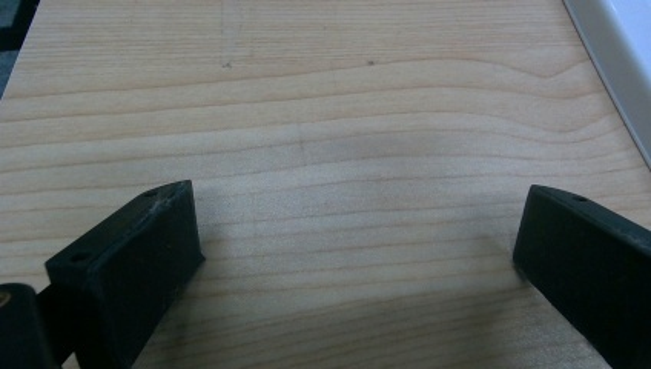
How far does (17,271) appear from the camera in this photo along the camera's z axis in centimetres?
9.6

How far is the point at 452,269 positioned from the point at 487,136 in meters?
0.050

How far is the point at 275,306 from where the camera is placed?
0.092 meters

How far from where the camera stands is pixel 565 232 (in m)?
0.069

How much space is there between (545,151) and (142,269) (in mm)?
125

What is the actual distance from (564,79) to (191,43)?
147mm

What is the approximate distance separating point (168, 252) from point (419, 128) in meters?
0.088

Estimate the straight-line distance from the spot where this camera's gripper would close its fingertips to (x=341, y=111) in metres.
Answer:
0.035

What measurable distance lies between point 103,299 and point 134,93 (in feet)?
0.298

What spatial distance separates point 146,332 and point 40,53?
12.8 cm

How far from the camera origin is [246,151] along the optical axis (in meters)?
0.113

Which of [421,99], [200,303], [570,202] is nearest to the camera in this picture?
[570,202]

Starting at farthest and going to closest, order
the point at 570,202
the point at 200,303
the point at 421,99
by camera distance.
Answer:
1. the point at 421,99
2. the point at 200,303
3. the point at 570,202

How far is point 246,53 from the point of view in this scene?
13.2cm

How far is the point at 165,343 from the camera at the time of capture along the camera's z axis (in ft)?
0.290

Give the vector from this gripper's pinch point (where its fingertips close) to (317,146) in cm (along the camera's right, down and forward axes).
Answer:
(-1.3, -2.0, 0.1)

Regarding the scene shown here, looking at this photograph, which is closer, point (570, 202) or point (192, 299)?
point (570, 202)

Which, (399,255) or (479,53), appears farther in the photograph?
(479,53)

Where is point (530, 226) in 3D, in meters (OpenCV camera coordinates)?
(0.049, 0.010, 0.080)

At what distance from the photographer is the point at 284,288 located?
0.310 feet

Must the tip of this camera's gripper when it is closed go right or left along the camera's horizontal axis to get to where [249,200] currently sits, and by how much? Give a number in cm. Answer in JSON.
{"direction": "left", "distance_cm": 3.4}

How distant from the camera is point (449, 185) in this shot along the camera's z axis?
10.8 cm

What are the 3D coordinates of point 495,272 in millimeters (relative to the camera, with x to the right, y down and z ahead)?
(49, 26, 97)

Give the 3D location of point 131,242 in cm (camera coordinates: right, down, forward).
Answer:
(-3.7, 1.1, 6.4)

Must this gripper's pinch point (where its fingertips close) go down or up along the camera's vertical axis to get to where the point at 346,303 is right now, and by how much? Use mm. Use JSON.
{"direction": "down", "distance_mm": 26}

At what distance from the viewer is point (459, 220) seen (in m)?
0.103

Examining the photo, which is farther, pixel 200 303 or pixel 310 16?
pixel 310 16
